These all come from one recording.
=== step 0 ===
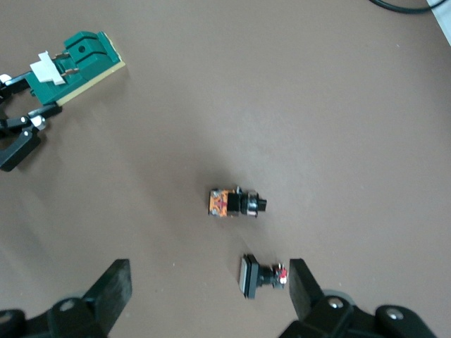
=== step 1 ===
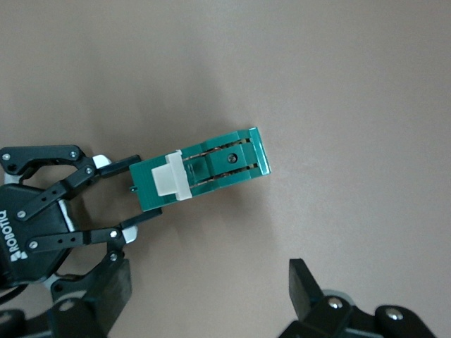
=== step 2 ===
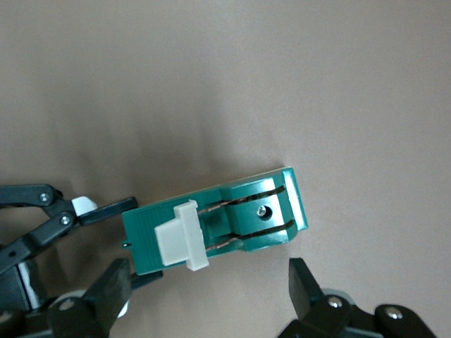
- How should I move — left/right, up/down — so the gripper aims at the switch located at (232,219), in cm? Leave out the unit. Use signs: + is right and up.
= (1.4, 2.8)
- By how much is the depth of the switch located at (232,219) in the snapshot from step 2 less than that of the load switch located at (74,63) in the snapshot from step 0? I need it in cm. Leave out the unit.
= 18.3
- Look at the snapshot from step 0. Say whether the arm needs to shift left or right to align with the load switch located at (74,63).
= left
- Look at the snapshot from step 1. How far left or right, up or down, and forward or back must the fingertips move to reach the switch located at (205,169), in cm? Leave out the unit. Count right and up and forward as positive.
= (-0.7, 5.2, 7.7)
